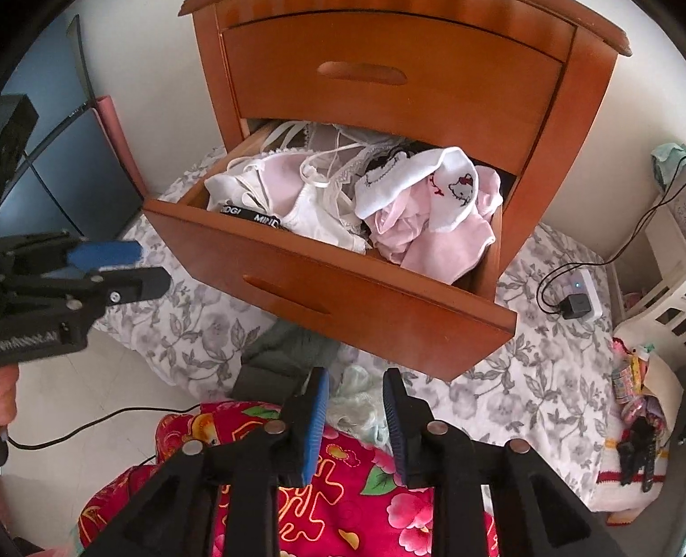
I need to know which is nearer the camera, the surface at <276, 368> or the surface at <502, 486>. The surface at <502, 486>.
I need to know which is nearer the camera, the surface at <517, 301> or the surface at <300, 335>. The surface at <300, 335>.
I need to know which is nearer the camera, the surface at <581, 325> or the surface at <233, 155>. The surface at <233, 155>.
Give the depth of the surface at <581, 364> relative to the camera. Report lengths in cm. About 37.4 centimeters.
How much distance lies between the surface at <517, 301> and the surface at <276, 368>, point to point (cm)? About 45.2 centimeters.
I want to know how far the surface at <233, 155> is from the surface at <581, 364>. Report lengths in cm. About 71.7 centimeters.
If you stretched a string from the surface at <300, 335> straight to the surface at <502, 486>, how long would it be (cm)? About 35.8 centimeters.
